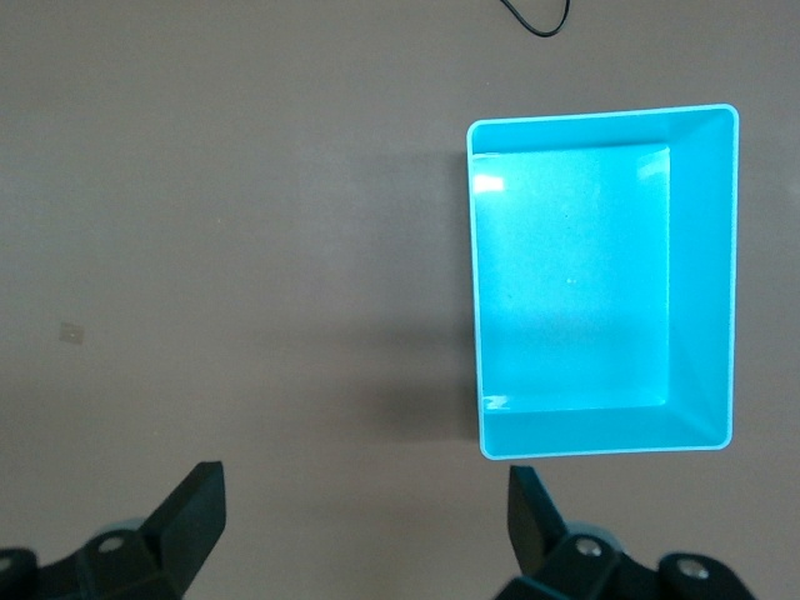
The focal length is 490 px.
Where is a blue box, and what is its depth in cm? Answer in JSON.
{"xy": [604, 213], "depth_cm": 53.3}
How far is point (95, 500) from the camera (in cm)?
59.5
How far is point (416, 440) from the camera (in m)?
0.57
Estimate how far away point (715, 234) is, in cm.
45.3
